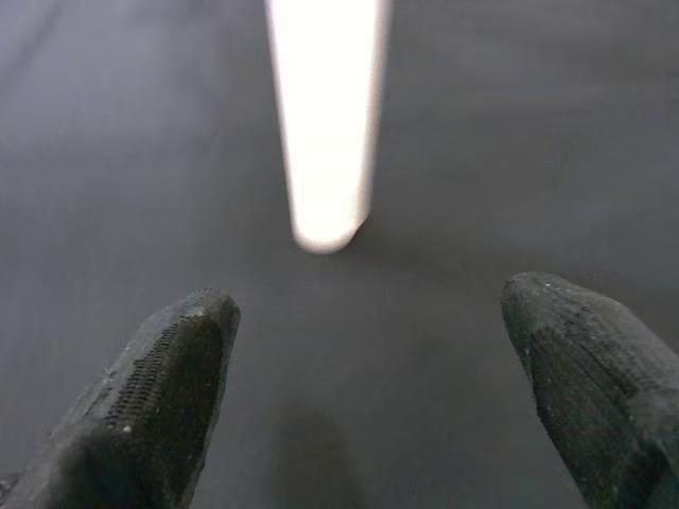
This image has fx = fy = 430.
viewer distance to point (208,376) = 3 in
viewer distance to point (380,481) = 4 in
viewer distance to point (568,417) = 3 in
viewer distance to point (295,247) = 6 in
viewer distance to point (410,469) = 4 in
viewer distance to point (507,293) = 4 in
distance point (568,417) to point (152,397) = 3 in
